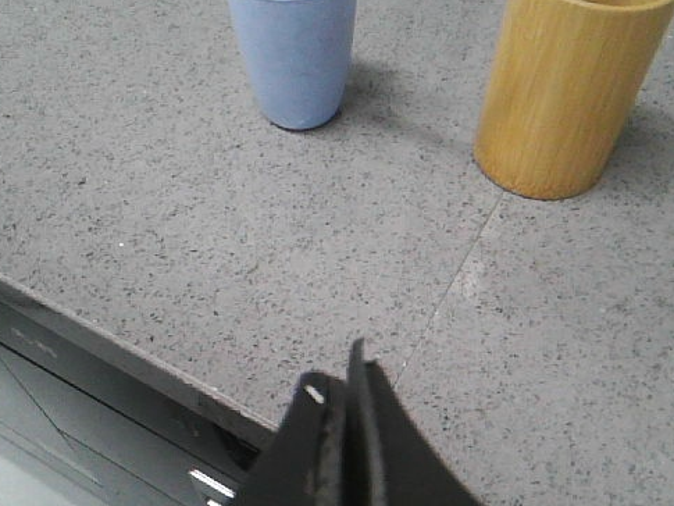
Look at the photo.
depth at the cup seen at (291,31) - 37.6cm
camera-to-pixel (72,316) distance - 36.5cm
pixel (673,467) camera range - 31.7cm
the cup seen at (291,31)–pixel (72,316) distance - 19.4cm
